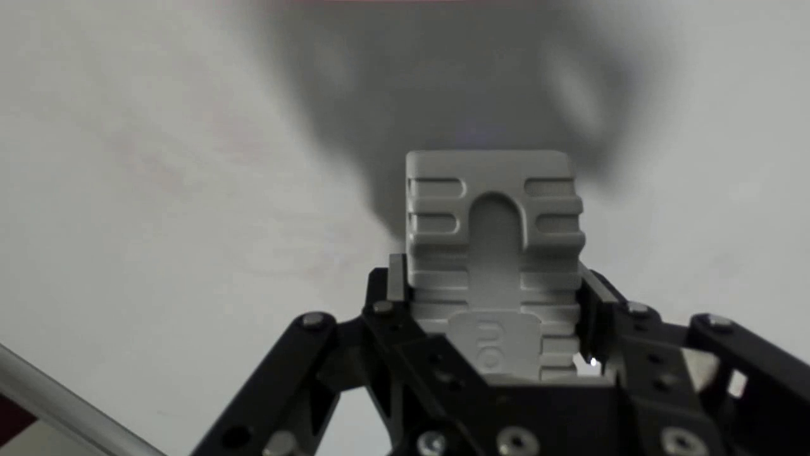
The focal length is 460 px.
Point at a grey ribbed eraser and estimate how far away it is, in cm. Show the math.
Position in the image: (496, 238)
Endpoints: (495, 151), (495, 373)
Apparent size = 373 − 151 = 222 px
Real size ≈ 7.1 cm
Depth = focal length × real size ÷ apparent size = 460 × 7.1 ÷ 222 = 14.7 cm
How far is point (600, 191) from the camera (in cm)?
18.3
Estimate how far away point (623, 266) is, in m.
0.192
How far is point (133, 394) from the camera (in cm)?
23.7
